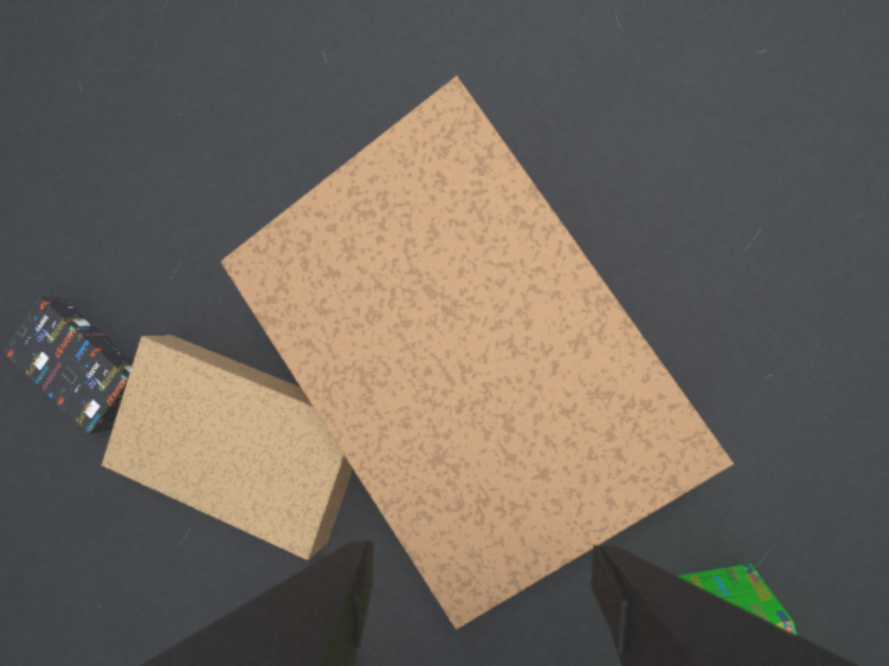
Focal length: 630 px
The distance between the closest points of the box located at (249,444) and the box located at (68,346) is 7 millimetres.
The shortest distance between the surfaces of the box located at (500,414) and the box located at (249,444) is 7 millimetres.
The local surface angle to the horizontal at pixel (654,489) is 0 degrees.
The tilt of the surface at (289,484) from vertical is 90 degrees.
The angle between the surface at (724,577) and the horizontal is 90 degrees.
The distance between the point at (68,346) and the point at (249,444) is 162 millimetres.
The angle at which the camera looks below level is 78 degrees.
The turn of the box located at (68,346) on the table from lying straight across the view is 39 degrees.
